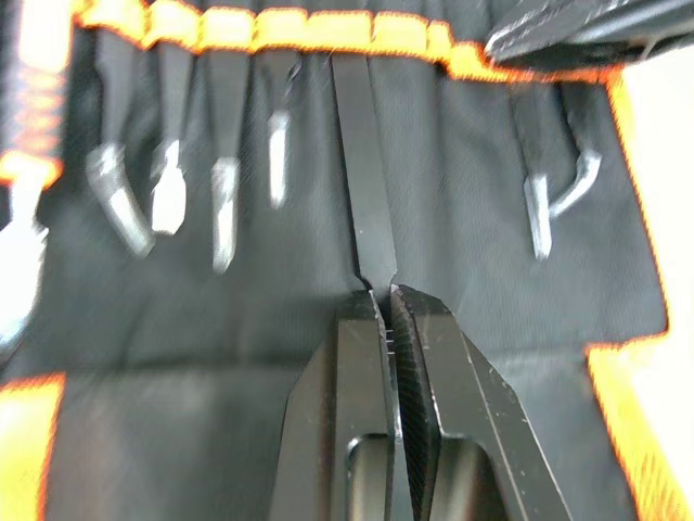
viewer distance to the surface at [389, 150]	11.9 centimetres.
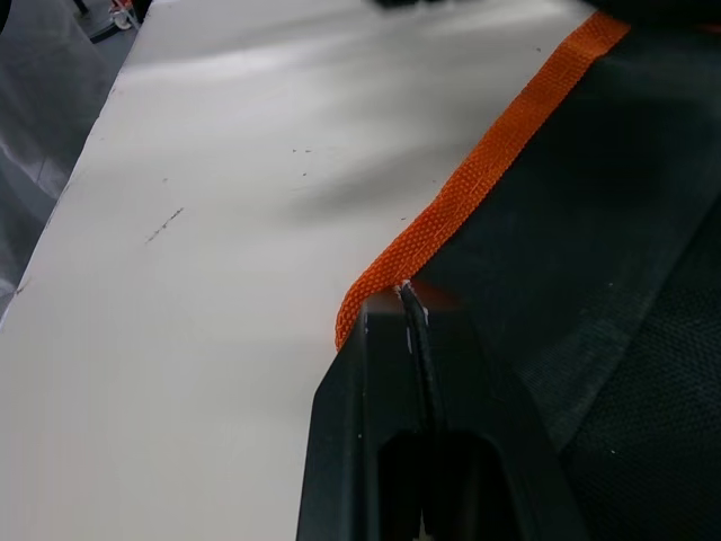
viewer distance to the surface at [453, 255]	10.6 centimetres.
